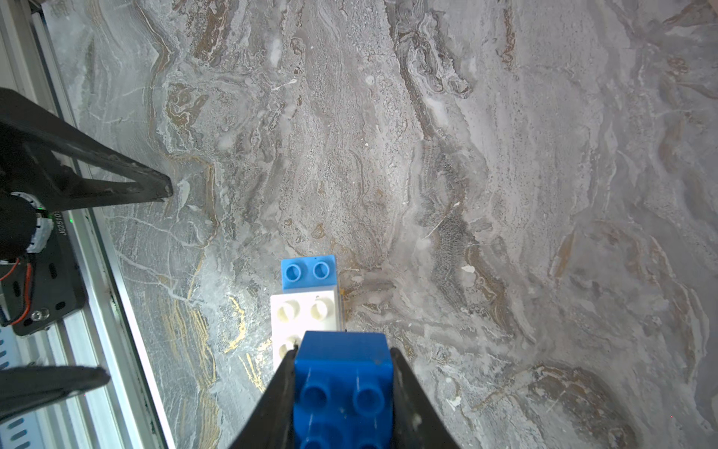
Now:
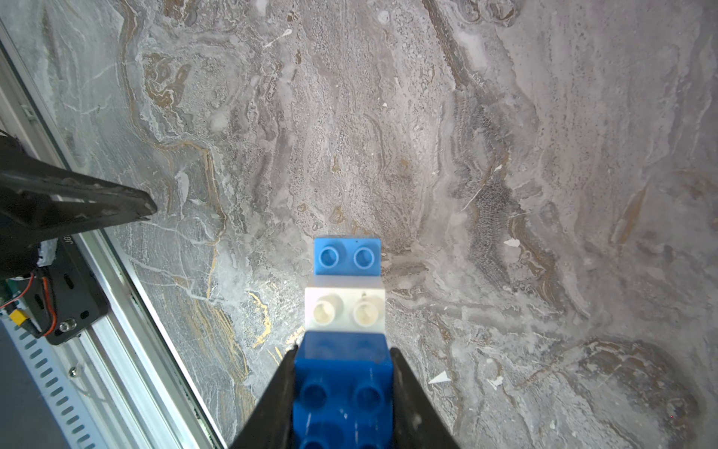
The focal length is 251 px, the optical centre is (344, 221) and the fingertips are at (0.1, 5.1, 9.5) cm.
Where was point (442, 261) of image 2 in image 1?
[408, 280]
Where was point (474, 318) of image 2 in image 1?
[435, 337]
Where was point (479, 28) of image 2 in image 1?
[443, 97]
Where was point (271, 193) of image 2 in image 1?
[262, 206]
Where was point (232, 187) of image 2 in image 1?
[228, 198]
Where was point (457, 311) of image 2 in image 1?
[420, 328]
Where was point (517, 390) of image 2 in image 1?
[474, 412]
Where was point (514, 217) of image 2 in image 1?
[470, 247]
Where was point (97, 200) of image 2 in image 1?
[129, 177]
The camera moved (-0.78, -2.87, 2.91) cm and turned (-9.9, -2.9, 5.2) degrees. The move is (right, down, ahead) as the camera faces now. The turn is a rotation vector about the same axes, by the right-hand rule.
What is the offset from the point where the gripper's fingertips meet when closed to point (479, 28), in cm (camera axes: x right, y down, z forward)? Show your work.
Same point in image 1: (443, 97)
Lens distortion: small
With the camera's turn undone = (443, 97) rotated by (9.9, 2.9, -5.2) degrees = (455, 23)
Disparity in x = 455 - 479 = -24 px
Pixels from centre = 455 - 344 = 111 px
Depth = (focal length * move right - pixels from centre * move ahead) / disparity = (251 * (-0.78) - 111 * 2.91) / (-24) = (-195.78 - 323.01) / (-24) = -518.79 / (-24) = 21.6 cm
Right of the camera ~ 11.7 cm
Down from the camera ~ -15.5 cm
From the fingertips = (right, down, depth) - fingertips = (11.7, -15.5, 21.6) - (0.1, 5.1, 9.5) = (11.6, -20.6, 12.1) cm
Between the fingers? no
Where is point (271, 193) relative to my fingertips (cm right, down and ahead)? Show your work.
Same point in image 1: (262, 206)
Lens distortion: small
With the camera's turn undone = (262, 206) rotated by (9.9, 2.9, -5.2) degrees = (271, 169)
Disparity in y = 169 - 193 = -24 px
Pixels from centre = 169 - 221 = -52 px
Depth = (focal length * move down - pixels from centre * move ahead) / disparity = (251 * (-2.87) - (-52) * 2.91) / (-24) = (-720.37 - (-151.32)) / (-24) = -569.05 / (-24) = 23.7 cm
Right of the camera = (x - centre x) * depth / focal length = (271 - 344) * 23.7 / 251 = -6.9 cm
Down from the camera = (y - centre y) * depth / focal length = (193 - 221) * 23.7 / 251 = -2.6 cm
From the fingertips = (right, down, depth) - fingertips = (-6.9, -2.6, 23.7) - (0.1, 5.1, 9.5) = (-7.0, -7.7, 14.2) cm
Between the fingers? no
